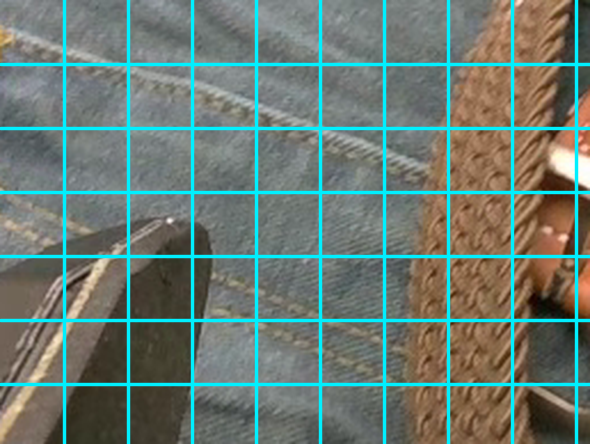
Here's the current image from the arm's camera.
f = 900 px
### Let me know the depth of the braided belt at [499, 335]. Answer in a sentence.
The distance from the camera to the braided belt at [499, 335] is 14.3 centimetres.

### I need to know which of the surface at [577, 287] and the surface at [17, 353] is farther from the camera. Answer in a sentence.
Comparing the surface at [577, 287] with the surface at [17, 353], the object at greater depth is the surface at [577, 287].

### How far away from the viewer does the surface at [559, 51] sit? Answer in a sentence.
In this image, the depth of the surface at [559, 51] is roughly 15.1 centimetres.

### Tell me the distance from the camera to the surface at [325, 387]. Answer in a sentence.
From where the picture was taken, the surface at [325, 387] is about 16.1 centimetres away.

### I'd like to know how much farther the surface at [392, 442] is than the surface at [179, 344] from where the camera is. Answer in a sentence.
The front-to-back separation from the surface at [179, 344] back to the surface at [392, 442] is 6.3 centimetres.

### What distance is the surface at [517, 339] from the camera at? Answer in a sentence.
Along the camera's viewing axis, the surface at [517, 339] is 14.2 centimetres out.

